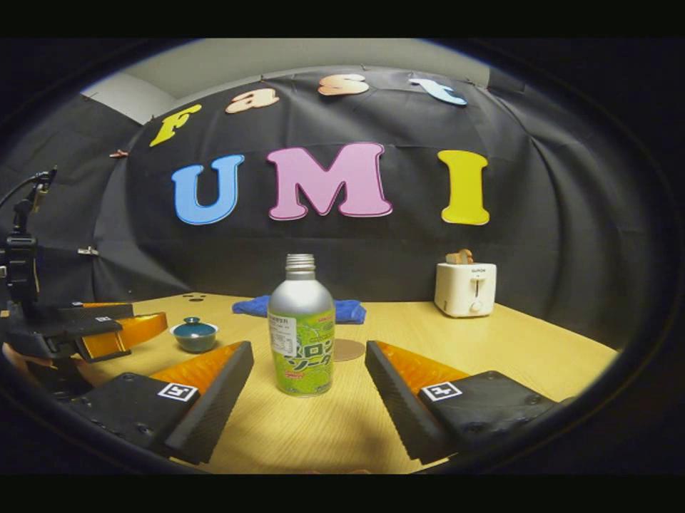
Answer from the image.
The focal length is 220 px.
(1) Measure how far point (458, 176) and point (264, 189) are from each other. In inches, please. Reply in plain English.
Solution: The 3D distance between point (458, 176) and point (264, 189) comes to 25 inches.
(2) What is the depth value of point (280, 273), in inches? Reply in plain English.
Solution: Along the camera's viewing axis, point (280, 273) is 27 inches out.
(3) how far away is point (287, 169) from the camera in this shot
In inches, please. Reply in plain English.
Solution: Point (287, 169) sits 23 inches from the camera.
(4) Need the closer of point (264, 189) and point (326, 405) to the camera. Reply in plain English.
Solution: Between point (264, 189) and point (326, 405), the lens is nearest to point (326, 405).
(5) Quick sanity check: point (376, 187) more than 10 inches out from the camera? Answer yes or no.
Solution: Yes.
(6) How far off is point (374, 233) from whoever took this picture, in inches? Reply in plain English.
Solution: Point (374, 233) sits 25 inches from the camera.
